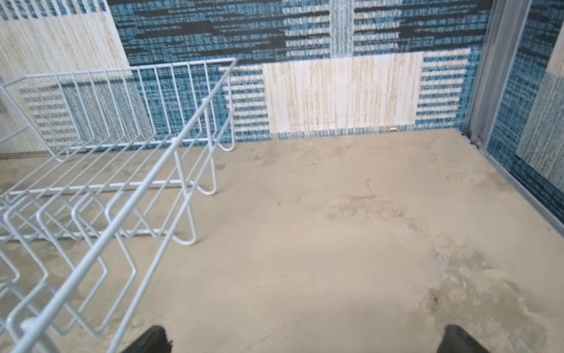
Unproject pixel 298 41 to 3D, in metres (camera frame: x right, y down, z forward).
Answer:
(0.028, -0.193, 0.436)

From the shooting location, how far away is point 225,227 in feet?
1.022

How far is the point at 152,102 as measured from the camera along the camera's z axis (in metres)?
0.499

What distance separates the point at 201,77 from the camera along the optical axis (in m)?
0.474

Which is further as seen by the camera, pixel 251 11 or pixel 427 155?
pixel 251 11

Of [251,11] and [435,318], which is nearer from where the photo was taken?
[435,318]

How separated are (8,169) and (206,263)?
0.428 metres

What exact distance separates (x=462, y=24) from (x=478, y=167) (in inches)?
8.10

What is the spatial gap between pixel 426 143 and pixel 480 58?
0.152 meters

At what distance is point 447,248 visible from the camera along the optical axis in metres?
0.249

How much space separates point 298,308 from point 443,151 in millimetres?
302

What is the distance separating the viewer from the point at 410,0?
393 mm

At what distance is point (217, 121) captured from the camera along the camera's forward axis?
50.8cm

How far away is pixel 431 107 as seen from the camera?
462 millimetres

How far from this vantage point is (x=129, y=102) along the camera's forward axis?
50.0cm

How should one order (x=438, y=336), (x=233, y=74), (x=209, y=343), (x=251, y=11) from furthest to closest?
1. (x=233, y=74)
2. (x=251, y=11)
3. (x=209, y=343)
4. (x=438, y=336)

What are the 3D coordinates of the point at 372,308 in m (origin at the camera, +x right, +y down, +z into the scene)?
(0.072, 0.098, 0.215)
